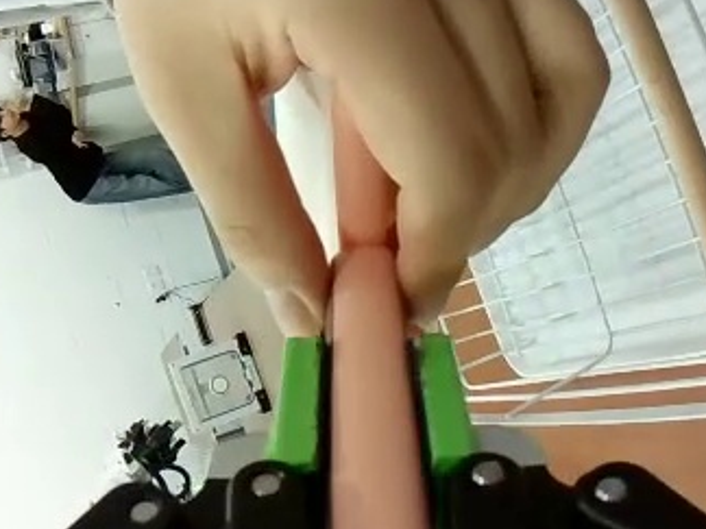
Question: I'd like the distance from the camera to the surface at x=99, y=177.
Answer: The depth is 4.82 m.

Question: Guess how far the surface at x=704, y=284 is from the lens.
Answer: Somewhere near 0.48 m.

Question: What depth would a depth sensor at the camera report for the surface at x=661, y=521?
Answer: Roughly 0.10 m.

